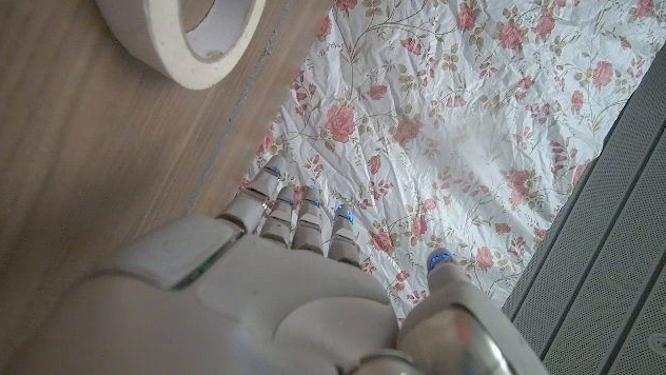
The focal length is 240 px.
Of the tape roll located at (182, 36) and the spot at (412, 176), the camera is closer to the tape roll located at (182, 36).
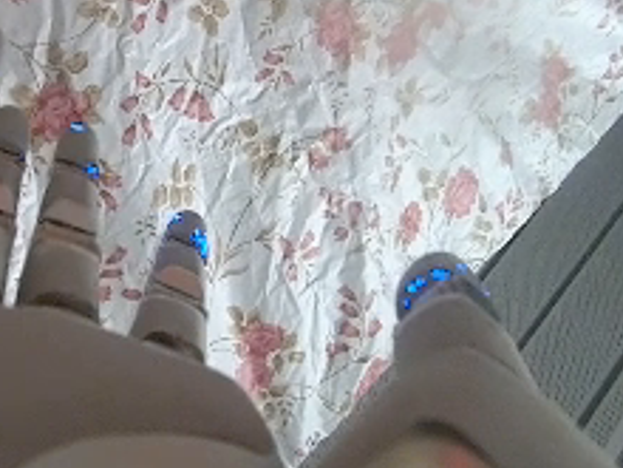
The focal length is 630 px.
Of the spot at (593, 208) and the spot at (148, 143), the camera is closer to the spot at (148, 143).
